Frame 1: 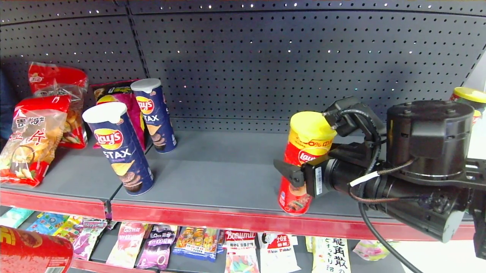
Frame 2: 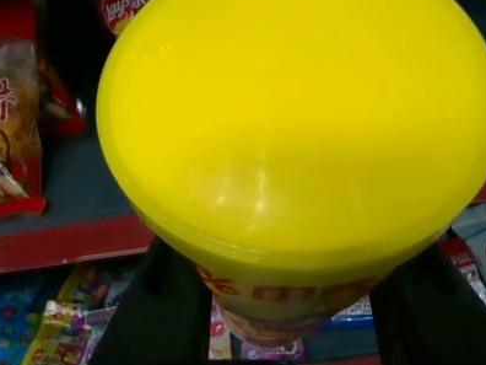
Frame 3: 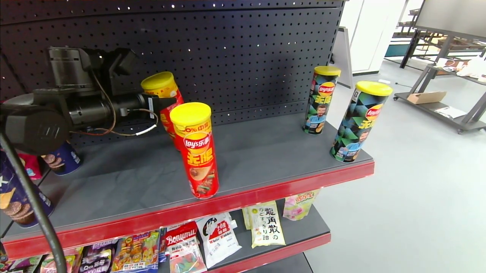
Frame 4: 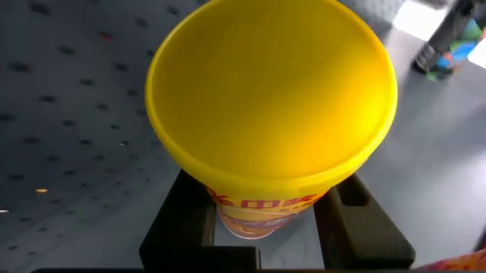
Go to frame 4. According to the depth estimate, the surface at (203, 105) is 2.4 in from the camera.
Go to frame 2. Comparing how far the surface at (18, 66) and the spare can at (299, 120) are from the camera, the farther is the surface at (18, 66).
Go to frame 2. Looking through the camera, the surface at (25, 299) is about 33.2 in away.
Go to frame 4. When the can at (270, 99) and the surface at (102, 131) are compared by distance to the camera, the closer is the can at (270, 99).
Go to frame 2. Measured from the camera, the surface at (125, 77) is 2.6 in away.
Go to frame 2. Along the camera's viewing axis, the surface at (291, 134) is 2.4 in out.
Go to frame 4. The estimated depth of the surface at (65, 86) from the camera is 7.2 in.
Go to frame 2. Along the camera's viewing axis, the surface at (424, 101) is 2.4 in out.
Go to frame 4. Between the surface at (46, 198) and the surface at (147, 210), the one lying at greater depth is the surface at (147, 210).
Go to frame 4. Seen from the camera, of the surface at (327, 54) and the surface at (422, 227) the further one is the surface at (422, 227).
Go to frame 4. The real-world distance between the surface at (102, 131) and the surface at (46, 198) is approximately 3.3 in.
